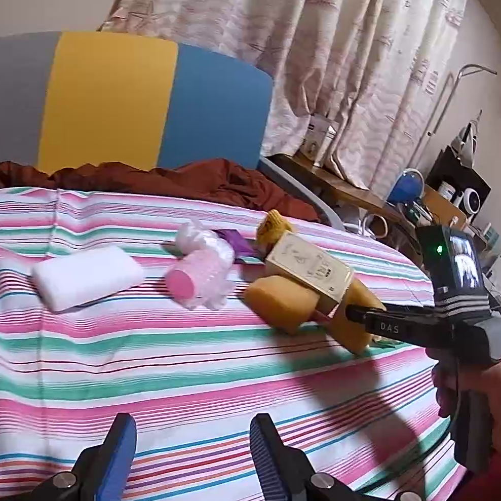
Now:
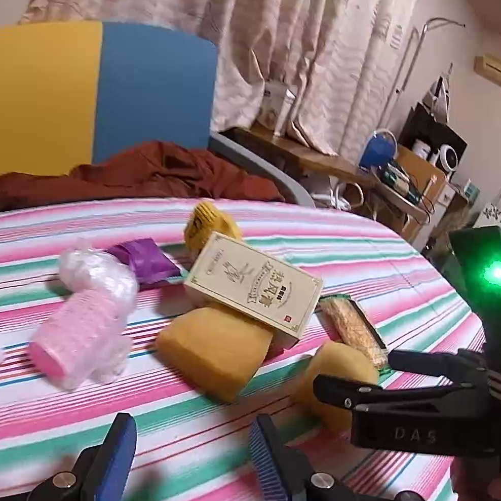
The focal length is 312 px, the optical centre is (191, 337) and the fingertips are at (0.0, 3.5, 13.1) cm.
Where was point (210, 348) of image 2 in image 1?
[283, 297]
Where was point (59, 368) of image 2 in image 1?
[191, 291]
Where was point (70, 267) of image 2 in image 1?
[188, 235]
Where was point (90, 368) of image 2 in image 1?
[208, 295]
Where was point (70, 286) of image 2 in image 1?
[184, 249]
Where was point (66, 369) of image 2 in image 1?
[195, 292]
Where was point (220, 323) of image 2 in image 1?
[288, 285]
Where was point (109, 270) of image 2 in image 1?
[217, 241]
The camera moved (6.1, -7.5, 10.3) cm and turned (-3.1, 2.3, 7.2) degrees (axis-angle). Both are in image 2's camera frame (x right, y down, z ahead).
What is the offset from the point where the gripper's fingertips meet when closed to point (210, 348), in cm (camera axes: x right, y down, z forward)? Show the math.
Match in image 1: (283, 297)
Lens distortion: small
With the camera's turn undone = (283, 297) rotated by (3.1, -2.3, -7.2) degrees = (264, 270)
Shift in y = 270 - 348 = -78 px
Pixels from centre = 270 - 337 = -67 px
Depth = (focal length * move down - pixels from centre * move ahead) / shift = (312 * (-7.5) - (-67) * 10.3) / (-78) = (-2340 - (-690.1)) / (-78) = -1649.9 / (-78) = 21.2 cm
Right of the camera = (x - centre x) * depth / focal length = (210 - 191) * 21.2 / 312 = 1.3 cm
Down from the camera = (y - centre y) * depth / focal length = (348 - 337) * 21.2 / 312 = 0.7 cm
Offset = (right, down, depth) - fingertips = (1.3, 0.7, 21.2) - (0.0, 3.5, 13.1) = (1.3, -2.8, 8.1) cm
Between the fingers? no
